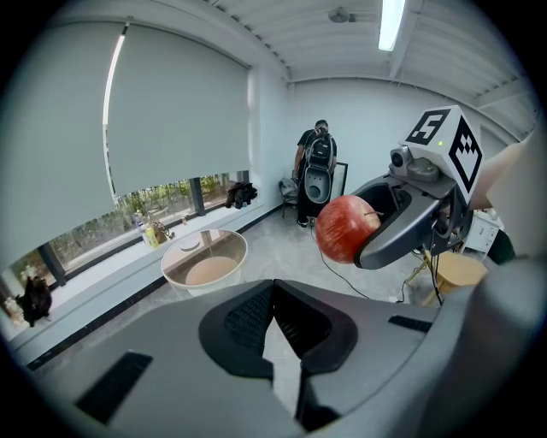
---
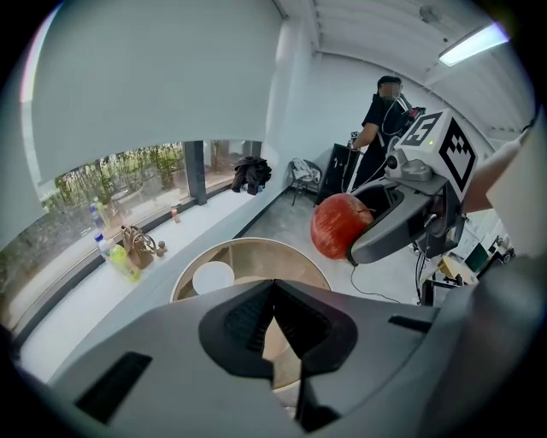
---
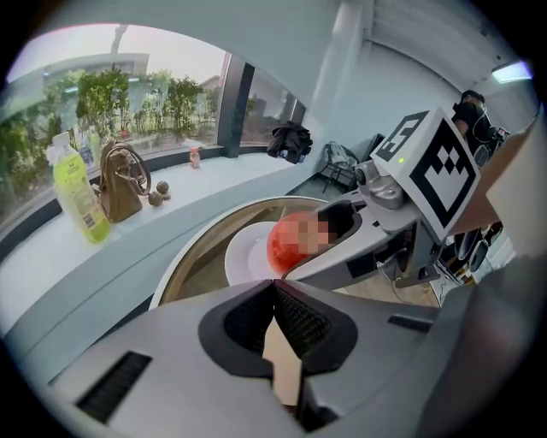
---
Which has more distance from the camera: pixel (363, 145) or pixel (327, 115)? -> Pixel (363, 145)
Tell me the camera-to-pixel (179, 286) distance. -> 138 millimetres
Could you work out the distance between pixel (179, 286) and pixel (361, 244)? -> 212 millimetres
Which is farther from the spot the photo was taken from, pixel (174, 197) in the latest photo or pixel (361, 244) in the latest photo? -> Pixel (174, 197) in the latest photo
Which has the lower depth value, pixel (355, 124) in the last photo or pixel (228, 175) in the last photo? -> Pixel (228, 175) in the last photo
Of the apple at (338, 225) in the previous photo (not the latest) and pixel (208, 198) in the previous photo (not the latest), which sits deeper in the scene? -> Pixel (208, 198) in the previous photo (not the latest)
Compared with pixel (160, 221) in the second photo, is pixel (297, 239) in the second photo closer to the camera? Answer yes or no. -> No
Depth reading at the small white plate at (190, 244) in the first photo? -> 939 millimetres
